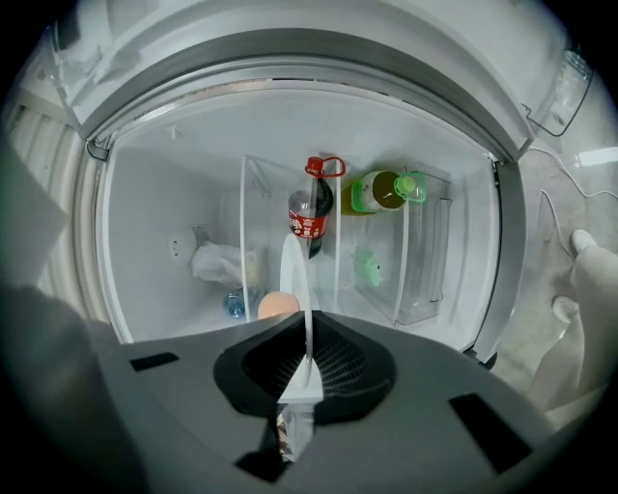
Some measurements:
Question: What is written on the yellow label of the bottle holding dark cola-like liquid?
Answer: Its label is red, not yellow.

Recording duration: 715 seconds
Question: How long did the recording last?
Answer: 715 seconds

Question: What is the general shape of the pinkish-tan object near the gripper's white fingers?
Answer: Rounded

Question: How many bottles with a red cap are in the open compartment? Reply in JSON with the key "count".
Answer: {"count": 1}

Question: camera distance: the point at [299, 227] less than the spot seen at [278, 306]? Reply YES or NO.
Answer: NO

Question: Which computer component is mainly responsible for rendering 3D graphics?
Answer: The GPU (graphics processing unit)

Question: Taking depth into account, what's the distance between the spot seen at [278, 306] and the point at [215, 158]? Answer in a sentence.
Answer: The vector from the spot seen at [278, 306] to the point at [215, 158] has a length of 33.2 centimetres.

